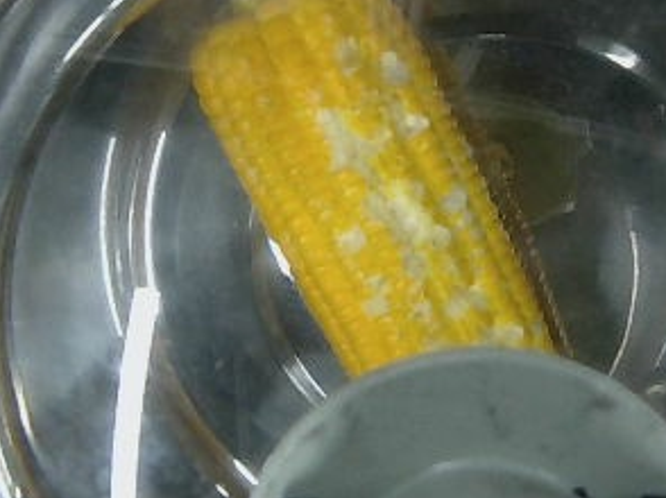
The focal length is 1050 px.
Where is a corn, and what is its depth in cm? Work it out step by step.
Location: (318, 87)
Endpoints: (268, 234), (463, 137)
Apparent size = sqrt((463 - 268)^2 + (234 - 137)^2) = 218 px
Real size: about 4.9 cm
Distance from the camera = focal length * real size / apparent size = 1050 * 4.9 / 218 = 23.6 cm
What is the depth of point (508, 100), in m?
0.265
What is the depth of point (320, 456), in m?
0.151
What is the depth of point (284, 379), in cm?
27.8
